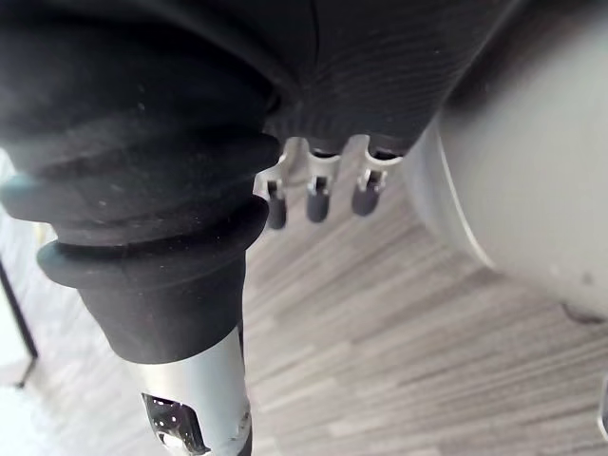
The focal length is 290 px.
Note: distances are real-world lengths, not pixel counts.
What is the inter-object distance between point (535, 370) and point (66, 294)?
1.762 m

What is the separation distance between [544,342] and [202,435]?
0.605m

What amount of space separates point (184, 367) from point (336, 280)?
1.954 feet

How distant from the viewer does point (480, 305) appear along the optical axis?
0.509m

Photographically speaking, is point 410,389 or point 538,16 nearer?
point 538,16

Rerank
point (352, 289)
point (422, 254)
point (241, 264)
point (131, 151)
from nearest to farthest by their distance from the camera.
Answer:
point (131, 151) < point (241, 264) < point (422, 254) < point (352, 289)

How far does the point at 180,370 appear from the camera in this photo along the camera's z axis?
2.51 inches

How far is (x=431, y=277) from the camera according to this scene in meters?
0.543

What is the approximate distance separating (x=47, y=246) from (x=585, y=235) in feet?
0.539

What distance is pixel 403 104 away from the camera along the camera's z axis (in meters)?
0.079

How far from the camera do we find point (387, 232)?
57.2 cm

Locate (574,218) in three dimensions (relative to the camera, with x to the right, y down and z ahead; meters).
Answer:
(0.105, -0.008, 0.107)

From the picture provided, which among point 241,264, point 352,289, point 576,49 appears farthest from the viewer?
point 352,289

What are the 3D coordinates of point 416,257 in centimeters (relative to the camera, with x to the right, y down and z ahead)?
(23.0, 3.6, 55.1)

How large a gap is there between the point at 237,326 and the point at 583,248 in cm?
13.0

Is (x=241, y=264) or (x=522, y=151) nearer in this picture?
(x=241, y=264)

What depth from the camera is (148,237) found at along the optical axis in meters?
0.053

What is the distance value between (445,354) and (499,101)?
0.552m

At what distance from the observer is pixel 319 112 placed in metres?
0.081

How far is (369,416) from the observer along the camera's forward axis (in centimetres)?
66.1

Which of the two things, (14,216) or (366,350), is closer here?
(14,216)

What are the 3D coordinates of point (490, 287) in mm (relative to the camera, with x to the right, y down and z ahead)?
(336, 83, 497)

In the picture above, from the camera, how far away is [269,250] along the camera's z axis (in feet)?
2.383
